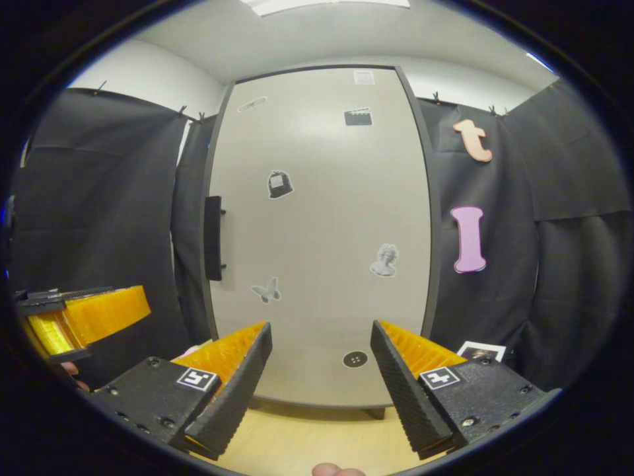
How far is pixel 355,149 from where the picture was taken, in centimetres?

It's 29.3 cm away.

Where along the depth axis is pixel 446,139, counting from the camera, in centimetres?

Estimated at 73.0 cm.

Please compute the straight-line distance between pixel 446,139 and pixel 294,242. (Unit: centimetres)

They're about 91.3 cm apart.

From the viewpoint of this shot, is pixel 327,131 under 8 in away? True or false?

false

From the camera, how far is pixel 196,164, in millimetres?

It's about 821 mm away.

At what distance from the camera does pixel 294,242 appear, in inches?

Around 11.9 in.

